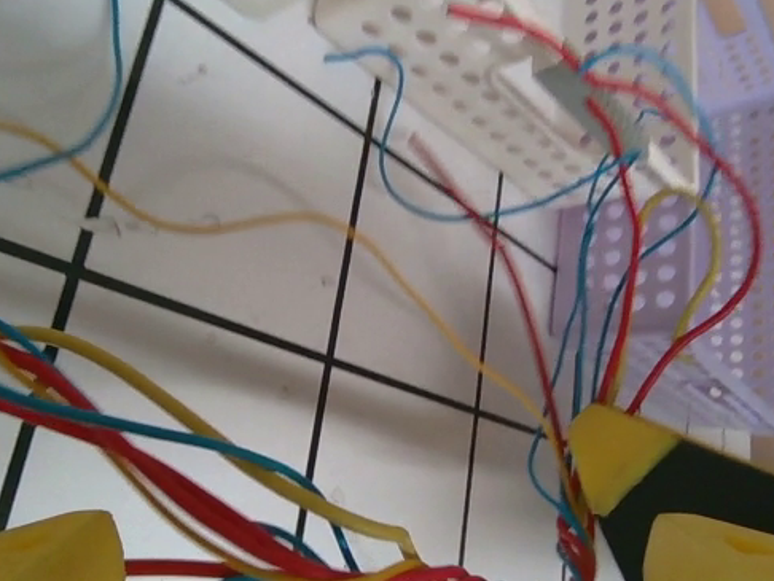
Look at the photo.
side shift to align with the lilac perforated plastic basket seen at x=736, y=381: 20.2 centimeters right
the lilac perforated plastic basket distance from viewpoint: 35.4 centimeters
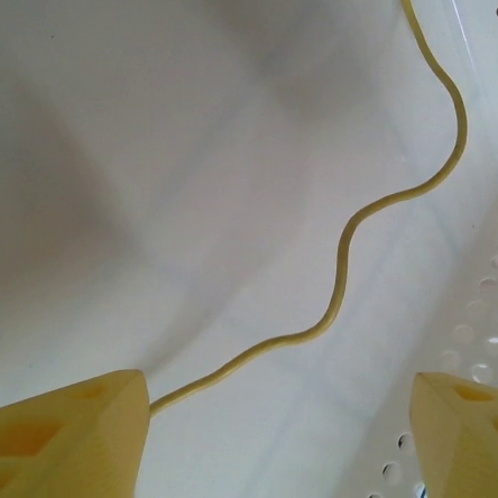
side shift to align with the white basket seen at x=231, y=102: 1.4 centimeters left
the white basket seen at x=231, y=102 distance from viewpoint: 12.9 centimeters
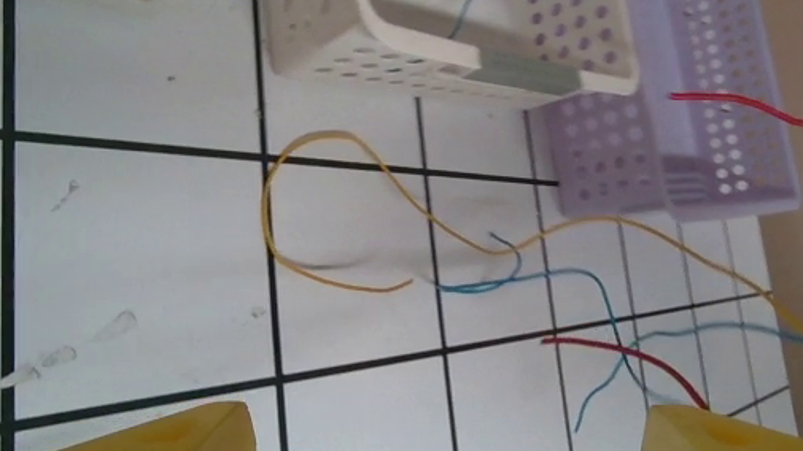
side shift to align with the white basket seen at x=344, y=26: 4.0 centimeters left
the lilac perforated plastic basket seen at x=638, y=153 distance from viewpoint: 38.8 centimeters
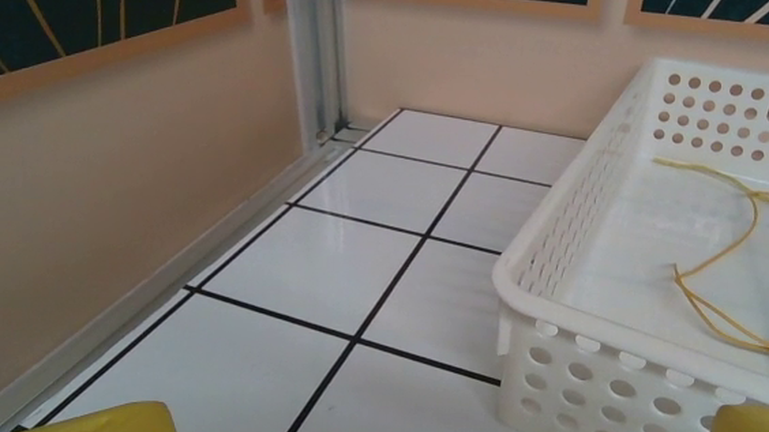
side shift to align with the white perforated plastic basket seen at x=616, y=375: 5.9 centimeters right
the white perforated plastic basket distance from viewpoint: 17.8 centimeters
